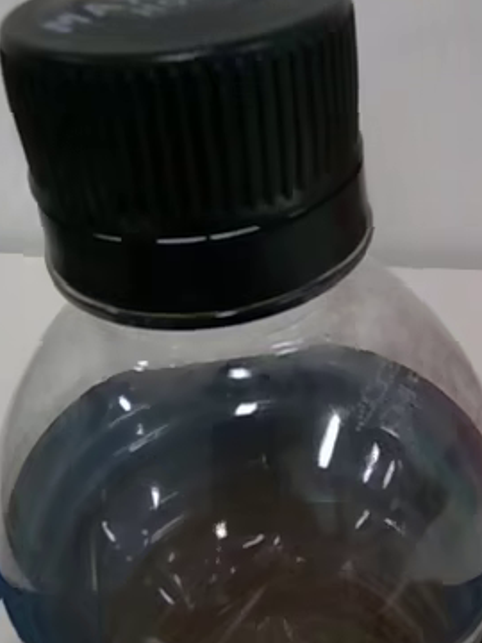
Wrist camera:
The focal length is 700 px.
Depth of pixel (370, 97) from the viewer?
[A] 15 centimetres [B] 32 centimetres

B

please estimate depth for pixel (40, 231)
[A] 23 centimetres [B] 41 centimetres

B

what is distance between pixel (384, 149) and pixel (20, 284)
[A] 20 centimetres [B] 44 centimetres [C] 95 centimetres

A

